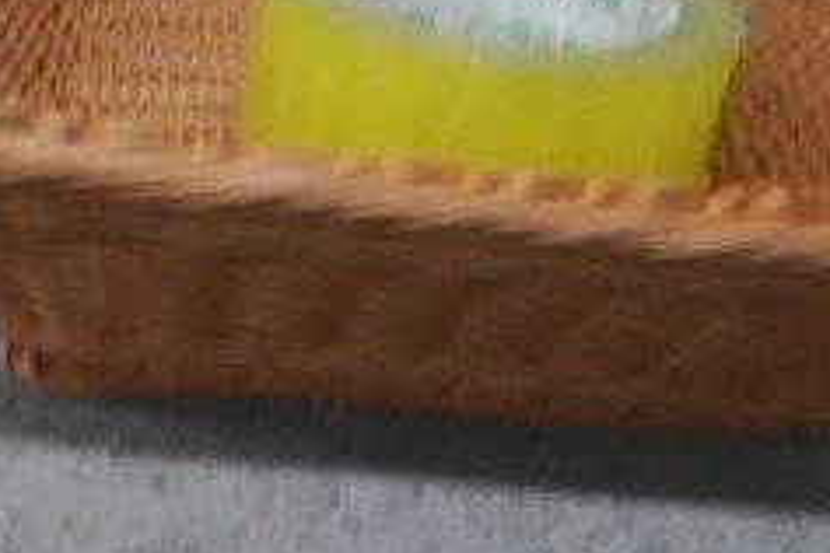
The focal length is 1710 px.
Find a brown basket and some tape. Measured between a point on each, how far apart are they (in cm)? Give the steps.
Brown basket: at (40, 54), depth ~ 44.8 cm
Tape: at (422, 36), depth ~ 35.7 cm
Offset in the image plane ~ 8.7 cm
Depth offset = 44.8 - 35.7 = 9.1 cm
Straight-line distance = sqrt(offset in the image plane**2 + depth offset**2) = sqrt(8.7**2 + 9.1**2) = 12.6 cm
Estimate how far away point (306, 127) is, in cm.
37.4
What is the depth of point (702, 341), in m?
0.32
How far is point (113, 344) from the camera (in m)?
0.33
